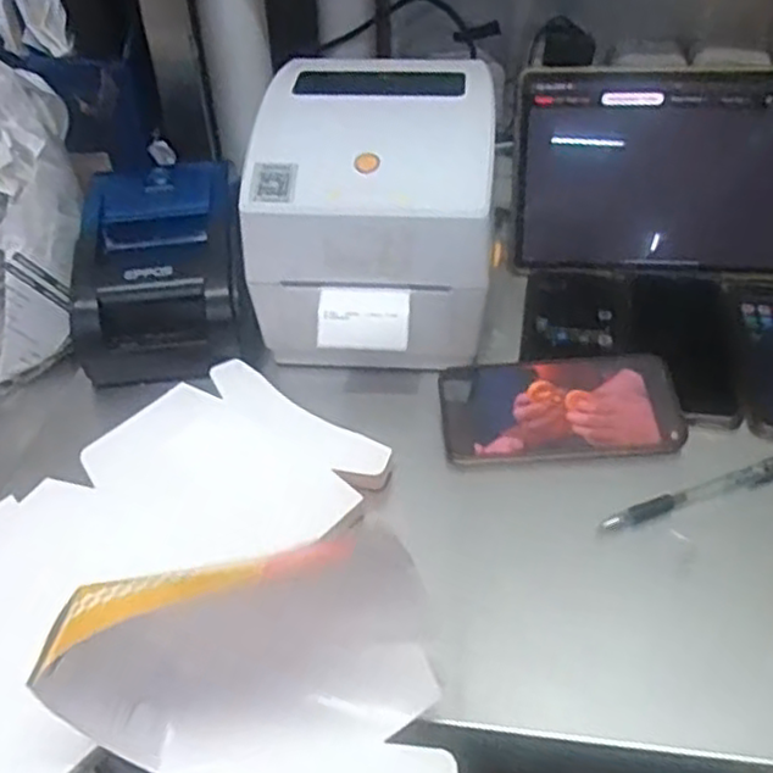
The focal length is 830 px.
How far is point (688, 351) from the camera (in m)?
0.609
